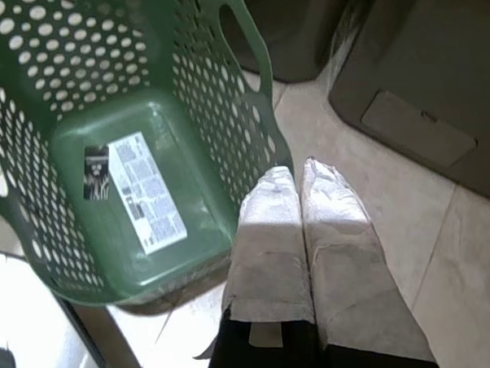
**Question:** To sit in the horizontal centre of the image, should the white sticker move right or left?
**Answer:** Right.

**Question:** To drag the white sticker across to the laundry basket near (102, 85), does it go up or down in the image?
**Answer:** Up.

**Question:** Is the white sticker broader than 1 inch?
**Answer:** Yes.

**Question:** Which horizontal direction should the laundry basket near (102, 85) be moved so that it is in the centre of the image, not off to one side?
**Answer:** Right.

